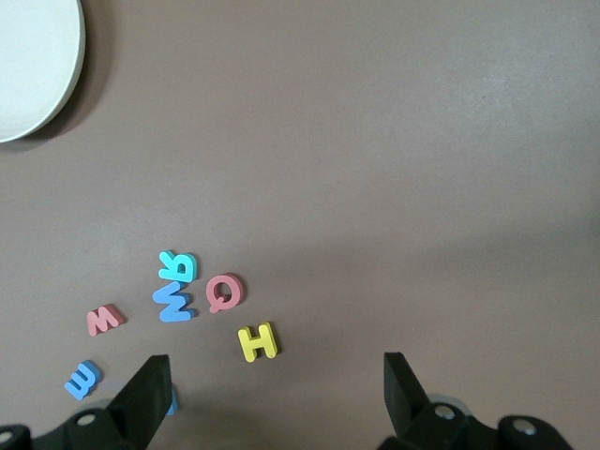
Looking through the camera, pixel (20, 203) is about 365mm away.
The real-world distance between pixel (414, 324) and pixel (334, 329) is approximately 69mm.
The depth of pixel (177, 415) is 359mm.
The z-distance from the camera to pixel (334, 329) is 320mm.
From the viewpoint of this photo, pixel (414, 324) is 306mm away.
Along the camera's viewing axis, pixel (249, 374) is 340mm out.
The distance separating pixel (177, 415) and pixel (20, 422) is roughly 192mm.
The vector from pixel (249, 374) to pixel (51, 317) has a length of 220mm.
